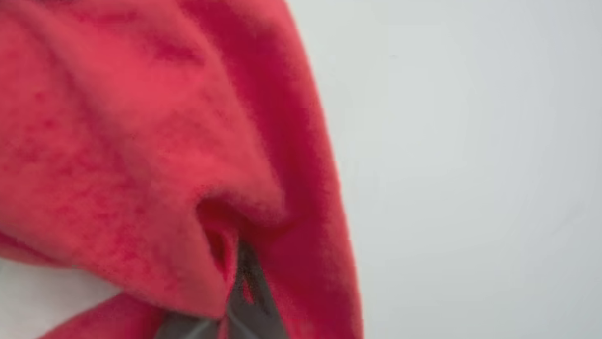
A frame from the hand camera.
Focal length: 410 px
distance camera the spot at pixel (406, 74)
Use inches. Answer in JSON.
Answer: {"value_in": 24.4}
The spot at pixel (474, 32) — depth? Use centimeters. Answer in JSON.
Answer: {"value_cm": 57.7}
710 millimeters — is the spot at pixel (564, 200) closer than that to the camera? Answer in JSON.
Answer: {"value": true}
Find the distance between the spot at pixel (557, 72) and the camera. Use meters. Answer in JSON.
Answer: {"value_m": 0.544}
